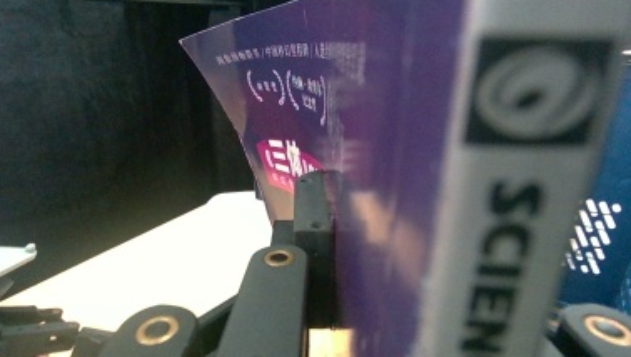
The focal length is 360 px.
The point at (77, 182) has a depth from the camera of 1.159 m.
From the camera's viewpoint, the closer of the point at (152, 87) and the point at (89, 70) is the point at (89, 70).
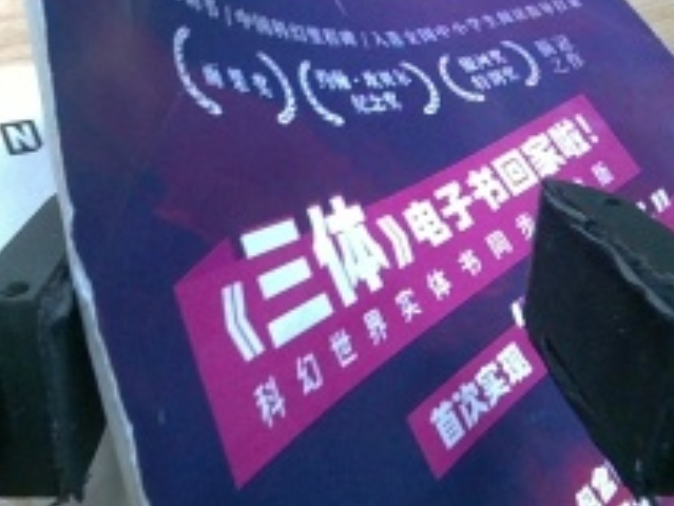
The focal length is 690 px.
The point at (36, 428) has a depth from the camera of 0.070 m.
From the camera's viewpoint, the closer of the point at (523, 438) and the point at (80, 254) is the point at (80, 254).
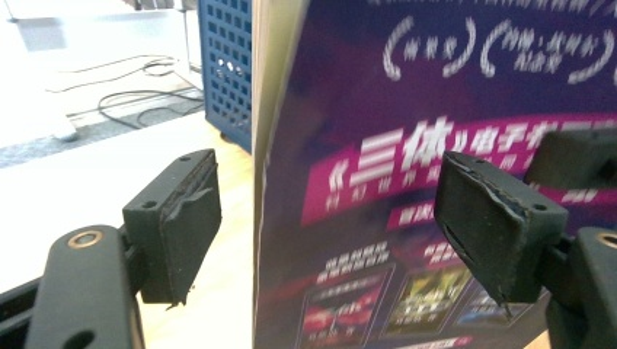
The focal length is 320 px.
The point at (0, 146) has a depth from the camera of 1.289 m.
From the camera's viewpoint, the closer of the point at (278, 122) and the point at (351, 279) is the point at (278, 122).
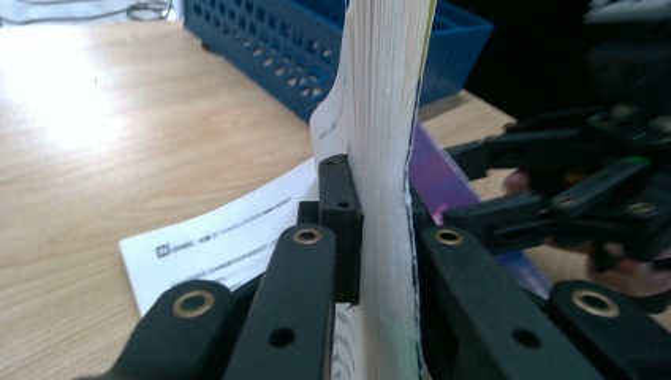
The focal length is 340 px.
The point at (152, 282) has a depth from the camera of 0.174 m.
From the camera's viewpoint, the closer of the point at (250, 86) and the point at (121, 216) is the point at (121, 216).
